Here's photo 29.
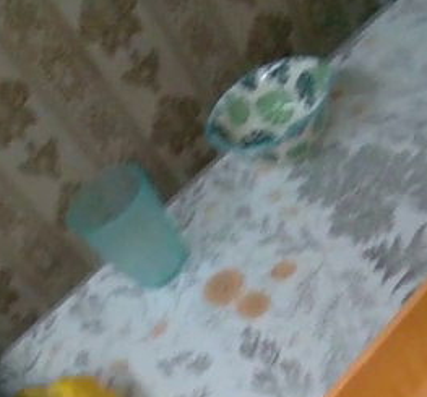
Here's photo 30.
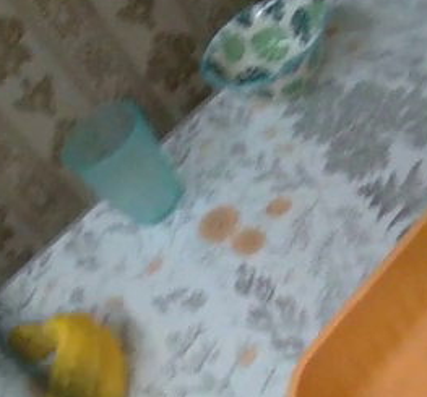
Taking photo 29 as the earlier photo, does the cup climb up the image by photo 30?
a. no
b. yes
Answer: b
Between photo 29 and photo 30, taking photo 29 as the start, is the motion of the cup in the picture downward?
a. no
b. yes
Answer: a
